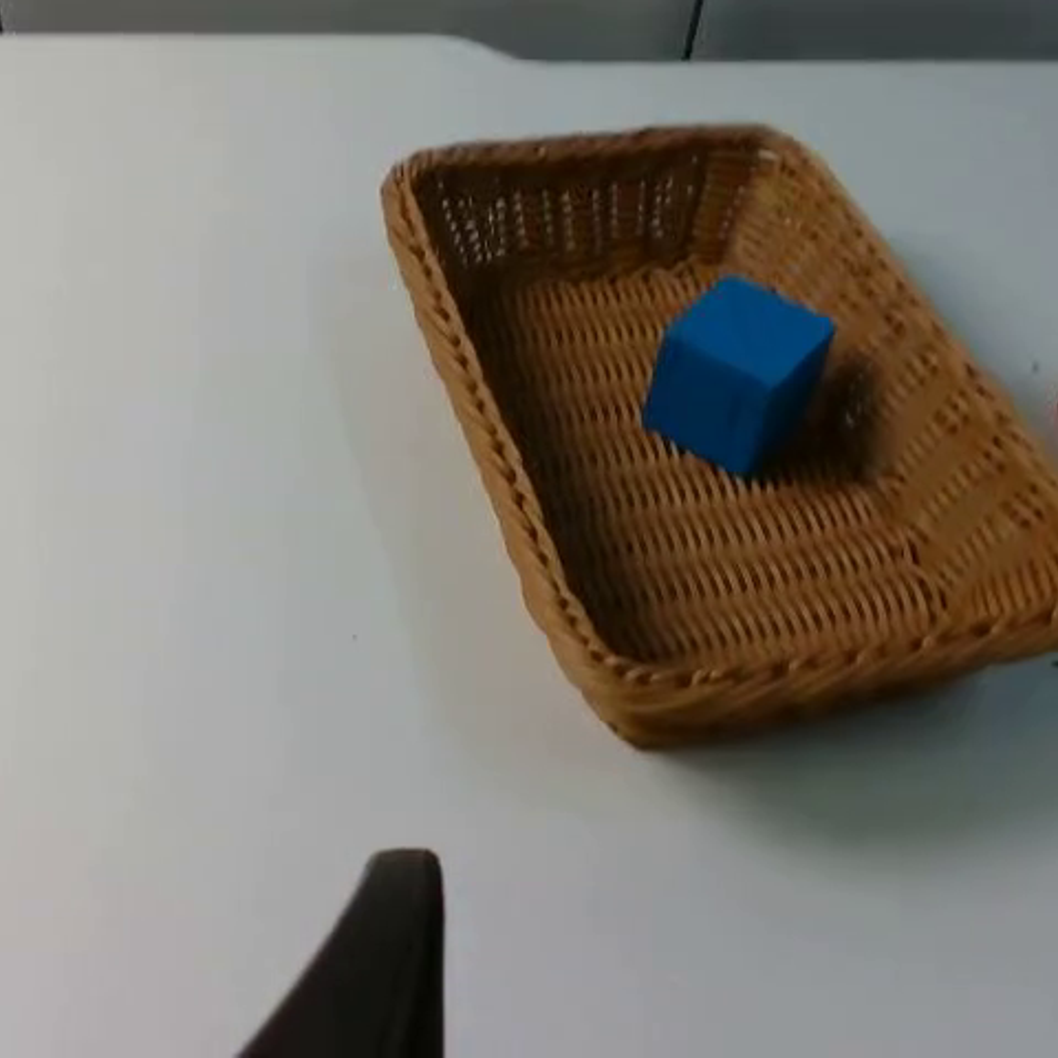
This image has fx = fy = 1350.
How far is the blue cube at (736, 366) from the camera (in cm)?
52.2
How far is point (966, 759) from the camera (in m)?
0.48
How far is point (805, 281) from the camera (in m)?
0.59
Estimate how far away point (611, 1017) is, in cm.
40.6
